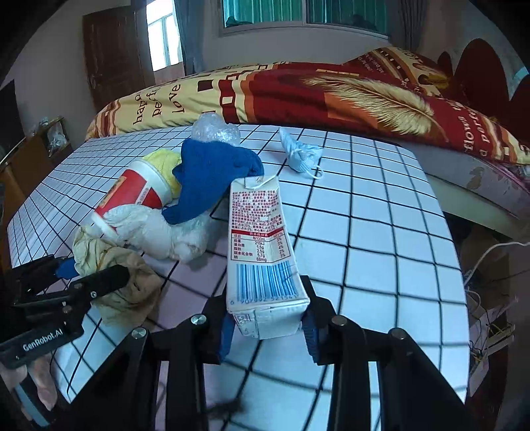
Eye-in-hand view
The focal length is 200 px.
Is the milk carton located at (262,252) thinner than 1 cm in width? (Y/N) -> N
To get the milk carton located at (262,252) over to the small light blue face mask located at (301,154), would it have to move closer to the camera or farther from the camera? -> farther
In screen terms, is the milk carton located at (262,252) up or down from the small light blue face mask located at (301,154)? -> down
